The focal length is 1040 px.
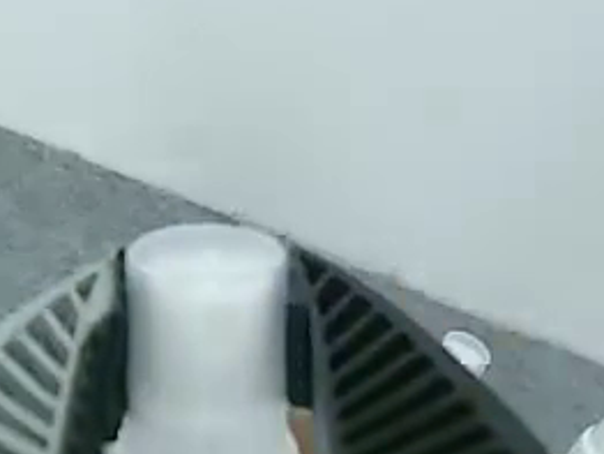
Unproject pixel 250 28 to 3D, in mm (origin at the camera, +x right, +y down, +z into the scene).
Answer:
(-27, -104, 537)

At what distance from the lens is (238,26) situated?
1.766 feet

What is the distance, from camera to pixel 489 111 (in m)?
0.55

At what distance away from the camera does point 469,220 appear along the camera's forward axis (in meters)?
0.61

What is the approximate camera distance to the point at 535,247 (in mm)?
614

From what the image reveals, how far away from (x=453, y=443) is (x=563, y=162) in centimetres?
49.2

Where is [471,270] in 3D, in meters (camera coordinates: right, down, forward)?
(0.105, 0.027, 0.647)

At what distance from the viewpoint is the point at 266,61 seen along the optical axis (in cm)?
55.2

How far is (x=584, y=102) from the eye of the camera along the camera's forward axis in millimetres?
542

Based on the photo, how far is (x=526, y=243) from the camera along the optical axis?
613 mm

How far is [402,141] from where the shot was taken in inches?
22.68

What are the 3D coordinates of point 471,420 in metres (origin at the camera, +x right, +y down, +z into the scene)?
(0.016, 0.018, 0.101)

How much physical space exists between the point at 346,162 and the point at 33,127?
0.613ft

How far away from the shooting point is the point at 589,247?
0.61 meters

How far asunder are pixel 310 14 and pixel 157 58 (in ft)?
0.31

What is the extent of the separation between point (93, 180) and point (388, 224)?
0.584 feet
